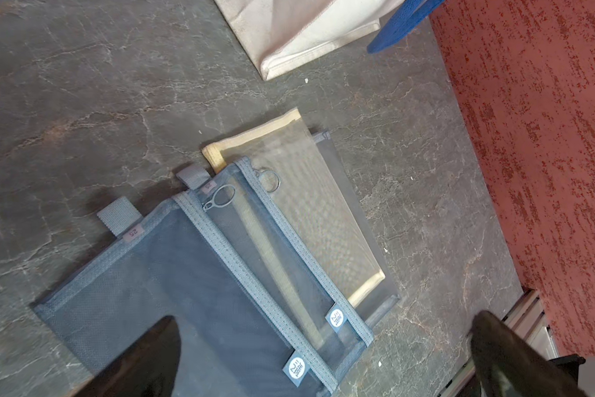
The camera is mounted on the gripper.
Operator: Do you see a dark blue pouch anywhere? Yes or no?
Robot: Yes.
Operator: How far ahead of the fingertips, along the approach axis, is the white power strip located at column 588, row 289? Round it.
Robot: There isn't a white power strip in this view.
